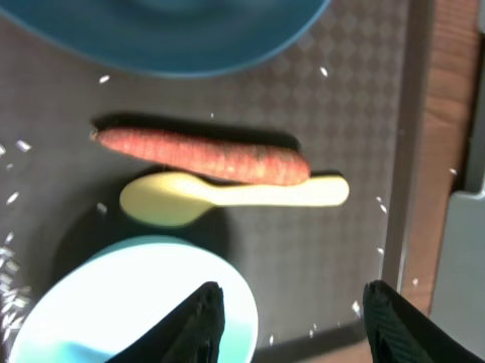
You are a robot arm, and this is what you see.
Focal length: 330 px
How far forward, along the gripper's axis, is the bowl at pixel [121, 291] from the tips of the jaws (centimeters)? 8.0
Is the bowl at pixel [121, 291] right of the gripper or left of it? left
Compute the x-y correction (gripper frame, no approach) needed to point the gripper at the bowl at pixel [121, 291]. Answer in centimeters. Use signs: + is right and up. [-10.4, -7.7]
